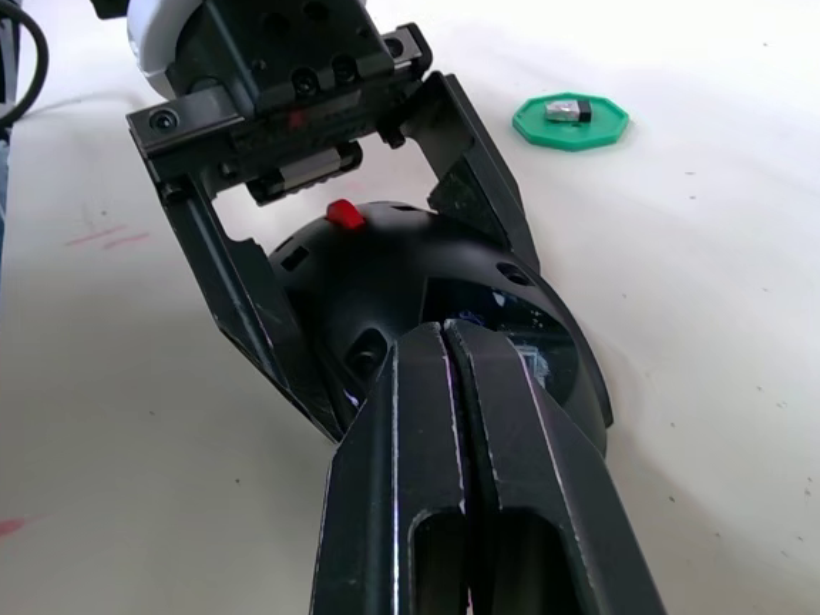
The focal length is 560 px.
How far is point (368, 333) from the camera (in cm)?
11.8
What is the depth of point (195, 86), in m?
0.137
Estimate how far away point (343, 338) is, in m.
0.120
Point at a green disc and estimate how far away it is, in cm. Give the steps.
Location: (608, 123)
Edge pixels: (513, 121), (628, 121)
Span in pixels = 628 - 513 = 115 px
Real span: about 4.5 cm
Distance from the camera = focal length * real span / span in pixels = 560 * 4.5 / 115 = 21.9 cm
